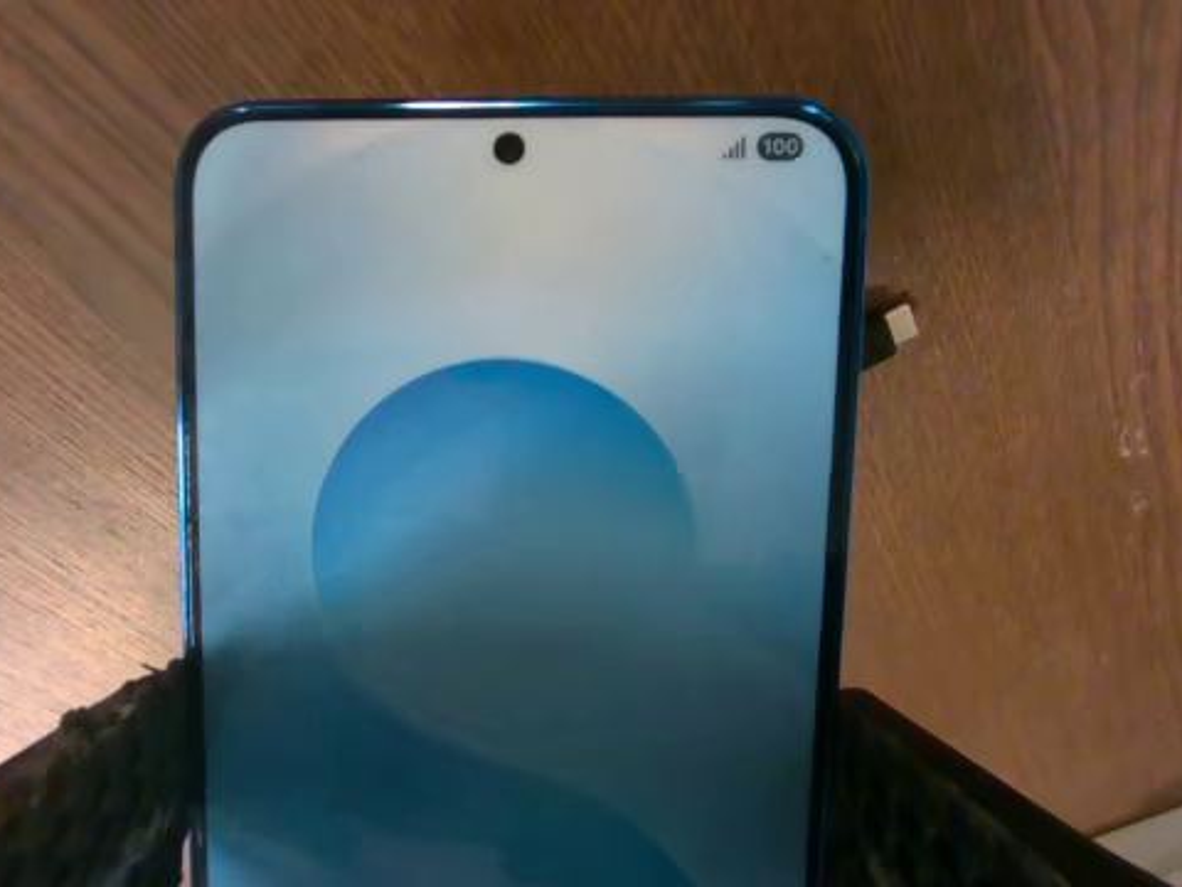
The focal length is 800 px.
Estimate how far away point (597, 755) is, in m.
0.086
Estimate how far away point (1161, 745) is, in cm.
32.0
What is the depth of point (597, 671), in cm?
8.4
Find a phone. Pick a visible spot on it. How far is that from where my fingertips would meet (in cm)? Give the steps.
Where the fingertips would meet: at (513, 728), depth ~ 9.5 cm
Phone: at (523, 311), depth ~ 7.6 cm
Forward = object depth - fingertip depth = 7.6 - 9.5 = -1.9 cm
Right of the fingertips ~ 0.1 cm
Down from the fingertips ~ -4.6 cm
Distance = sqrt(forward**2 + right**2 + down**2) = sqrt((-1.9)**2 + 0.1**2 + (-4.6)**2) = 5.0 cm
